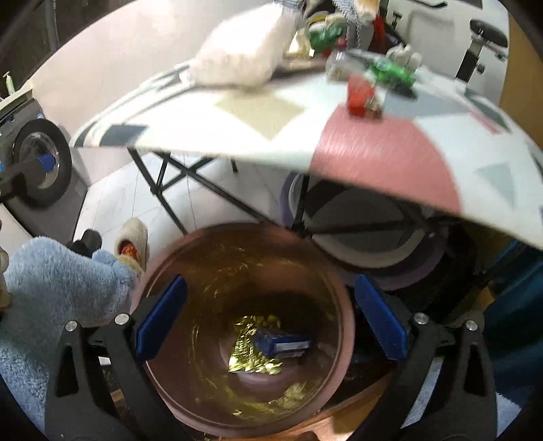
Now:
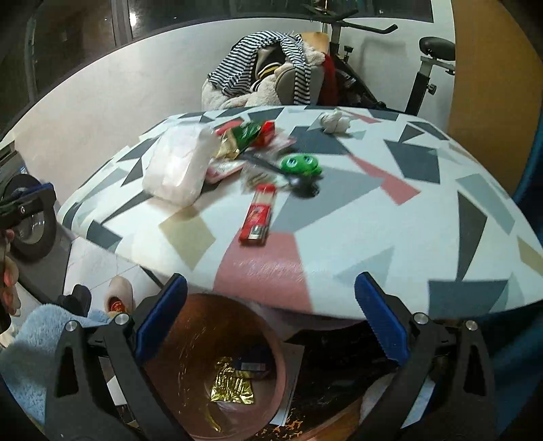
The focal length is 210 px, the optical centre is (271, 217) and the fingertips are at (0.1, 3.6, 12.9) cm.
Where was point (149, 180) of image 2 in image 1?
[202, 61]
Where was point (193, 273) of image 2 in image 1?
[273, 143]
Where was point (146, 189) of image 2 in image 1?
[194, 77]
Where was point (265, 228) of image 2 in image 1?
[380, 104]
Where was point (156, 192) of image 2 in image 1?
[210, 77]
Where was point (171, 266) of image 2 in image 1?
[235, 140]
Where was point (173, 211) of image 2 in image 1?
[234, 93]
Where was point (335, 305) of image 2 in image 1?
[482, 207]
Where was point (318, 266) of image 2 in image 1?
[457, 155]
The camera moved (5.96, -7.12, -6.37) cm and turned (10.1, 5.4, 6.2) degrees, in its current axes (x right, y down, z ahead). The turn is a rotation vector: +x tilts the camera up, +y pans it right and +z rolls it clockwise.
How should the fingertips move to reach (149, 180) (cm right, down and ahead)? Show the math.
In image 1: (202, 61)
Lens distortion: too large to triangulate
Depth by eye ≈ 23.7 cm
Right of the camera ≈ -15.9 cm
Down from the camera ≈ -4.8 cm
From the fingertips = (right, down, depth) - fingertips = (-15.9, -4.8, 23.7) - (0.1, 3.6, 12.9) = (-16.0, -8.4, 10.8) cm
Between the fingers? no
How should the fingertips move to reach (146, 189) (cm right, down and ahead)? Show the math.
In image 1: (194, 77)
Lens distortion: too large to triangulate
Depth by eye ≈ 25.2 cm
Right of the camera ≈ -17.5 cm
Down from the camera ≈ -3.9 cm
From the fingertips = (right, down, depth) - fingertips = (-17.5, -3.9, 25.2) - (0.1, 3.6, 12.9) = (-17.6, -7.5, 12.3) cm
Between the fingers? no
